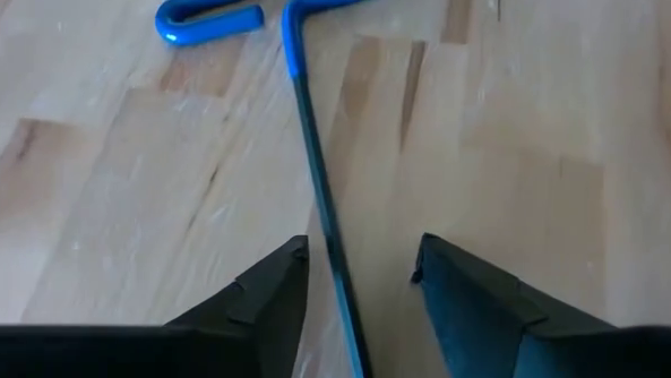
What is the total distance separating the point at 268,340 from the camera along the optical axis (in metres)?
0.063

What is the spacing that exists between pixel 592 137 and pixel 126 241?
0.151 m

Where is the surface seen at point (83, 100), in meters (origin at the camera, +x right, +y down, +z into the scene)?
(-0.100, -0.035, 0.144)

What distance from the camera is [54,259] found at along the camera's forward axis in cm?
12.2

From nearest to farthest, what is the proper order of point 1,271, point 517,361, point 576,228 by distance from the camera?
point 517,361 → point 576,228 → point 1,271

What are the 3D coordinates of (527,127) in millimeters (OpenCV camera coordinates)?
(60, -19, 114)

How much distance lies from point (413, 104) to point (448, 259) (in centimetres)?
5.7

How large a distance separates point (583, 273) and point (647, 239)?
2.0 cm

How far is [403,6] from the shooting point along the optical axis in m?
0.137

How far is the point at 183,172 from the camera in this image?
0.126 meters

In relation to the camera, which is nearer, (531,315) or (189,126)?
(531,315)

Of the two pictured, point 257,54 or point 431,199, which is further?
point 257,54

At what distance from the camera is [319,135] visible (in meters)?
0.123

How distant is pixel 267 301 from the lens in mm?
65

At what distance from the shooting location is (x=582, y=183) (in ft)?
0.347

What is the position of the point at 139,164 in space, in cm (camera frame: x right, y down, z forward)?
(-7.0, -0.9, 13.0)

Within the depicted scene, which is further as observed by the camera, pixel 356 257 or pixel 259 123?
pixel 259 123

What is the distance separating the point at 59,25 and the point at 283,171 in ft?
0.429

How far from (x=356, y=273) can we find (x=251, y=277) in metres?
0.039

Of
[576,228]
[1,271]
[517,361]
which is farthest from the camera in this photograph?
[1,271]

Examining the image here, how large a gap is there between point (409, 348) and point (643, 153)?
0.291ft

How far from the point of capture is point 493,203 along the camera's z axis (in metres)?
0.108

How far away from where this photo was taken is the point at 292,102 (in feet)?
0.424
